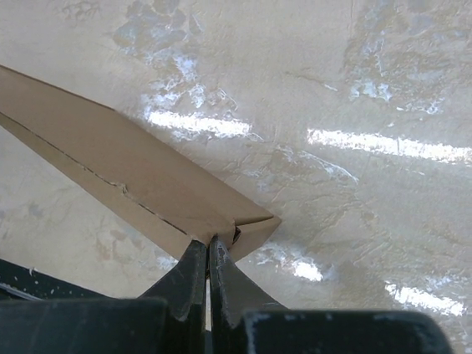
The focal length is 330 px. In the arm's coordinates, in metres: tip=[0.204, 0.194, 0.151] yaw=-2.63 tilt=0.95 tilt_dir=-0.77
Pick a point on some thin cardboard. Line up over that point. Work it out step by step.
Thin cardboard: pixel (168, 197)
Going straight down, the gripper lands at: (237, 238)
Offset right in the image ≈ -0.031 m
Offset up in the image ≈ 0.023 m
Image right, in the arm's axes = (cos(yaw), sin(yaw)) = (cos(-2.63), sin(-2.63)) = (-0.872, -0.490)
Image up, in the arm's axes = (-sin(yaw), cos(yaw)) = (0.490, -0.872)
Move = offset right × image right + offset up × image up = -0.031 × (-0.872, -0.490) + 0.023 × (0.490, -0.872) = (0.038, -0.005) m
Goal = tip + move = (0.204, 0.194) + (0.038, -0.005) = (0.242, 0.189) m
Length of the move = √(0.038² + (-0.005)²) = 0.038 m
Lined up before moving (within 0.02 m)? 0.038 ≥ 0.02, so no
